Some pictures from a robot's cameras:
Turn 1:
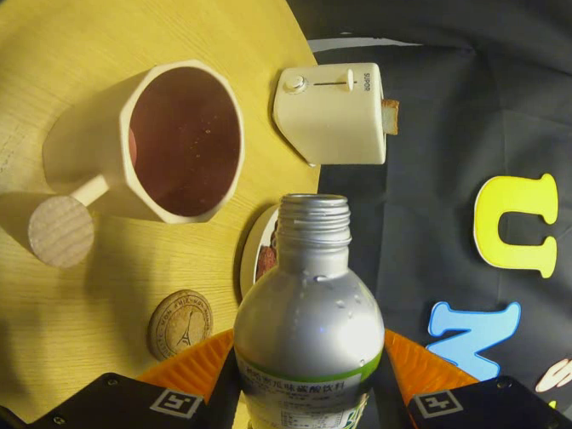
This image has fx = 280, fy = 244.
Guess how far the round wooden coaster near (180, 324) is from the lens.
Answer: 24.0 cm
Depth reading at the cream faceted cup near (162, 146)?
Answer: 16.8 cm
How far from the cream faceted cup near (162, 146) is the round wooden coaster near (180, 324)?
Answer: 18.9 cm
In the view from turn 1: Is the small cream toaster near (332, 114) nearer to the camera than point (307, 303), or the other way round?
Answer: point (307, 303)
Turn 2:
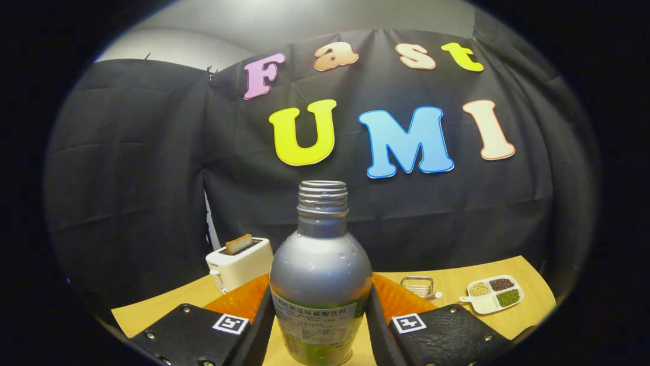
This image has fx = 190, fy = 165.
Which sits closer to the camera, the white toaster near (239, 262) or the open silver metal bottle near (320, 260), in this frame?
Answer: the open silver metal bottle
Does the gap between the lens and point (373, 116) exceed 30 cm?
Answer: yes
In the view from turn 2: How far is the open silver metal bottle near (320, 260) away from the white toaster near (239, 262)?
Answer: 44.8 cm
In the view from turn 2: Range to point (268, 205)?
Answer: 81.0 cm
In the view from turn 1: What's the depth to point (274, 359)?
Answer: 8.6 cm
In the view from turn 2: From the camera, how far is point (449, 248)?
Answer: 56.2 cm
